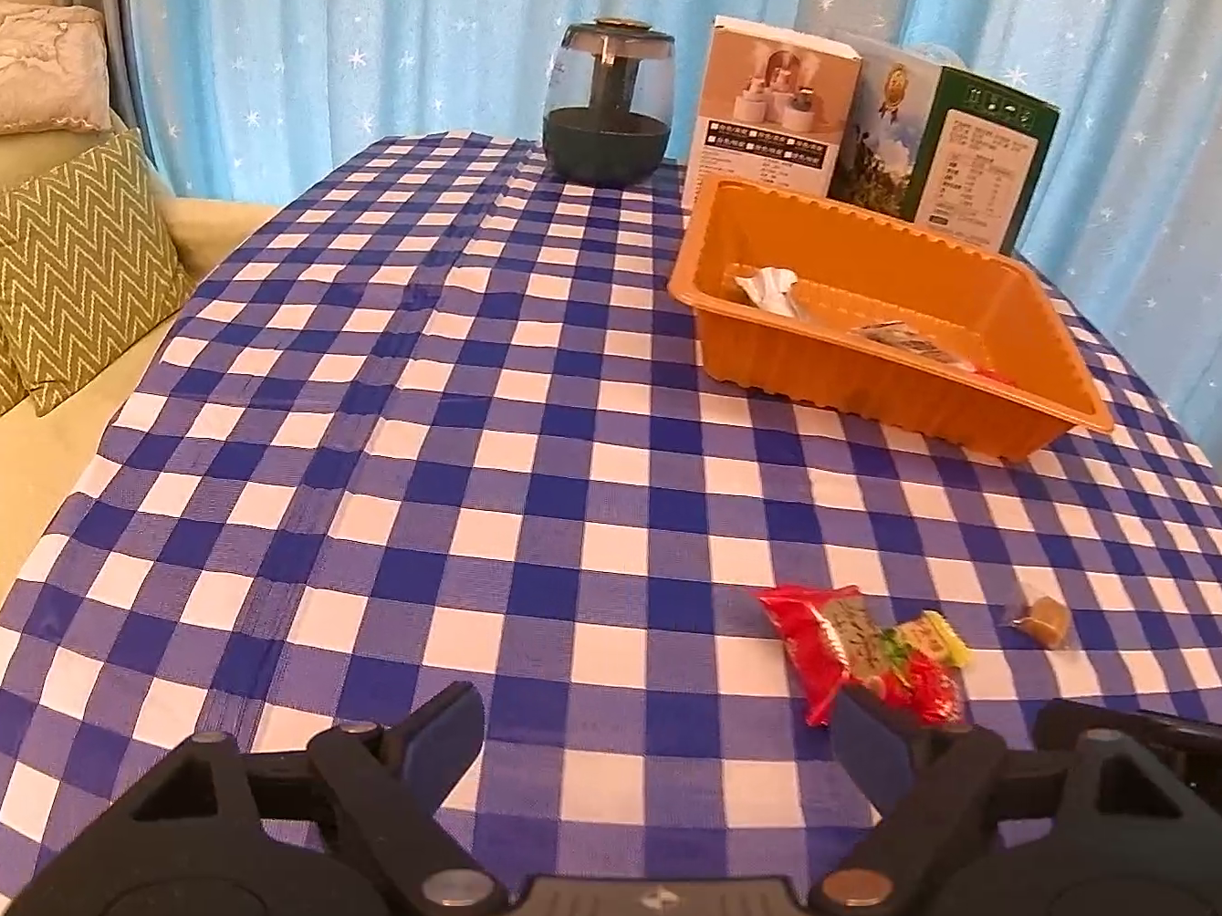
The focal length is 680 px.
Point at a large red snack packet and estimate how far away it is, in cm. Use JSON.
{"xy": [825, 627], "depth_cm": 24.9}
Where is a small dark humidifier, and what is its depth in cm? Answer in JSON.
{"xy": [608, 112], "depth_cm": 57.8}
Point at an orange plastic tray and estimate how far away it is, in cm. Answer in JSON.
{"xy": [866, 268], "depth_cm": 48.7}
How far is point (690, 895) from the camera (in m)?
0.059
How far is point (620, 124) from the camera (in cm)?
58.6
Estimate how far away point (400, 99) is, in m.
0.859
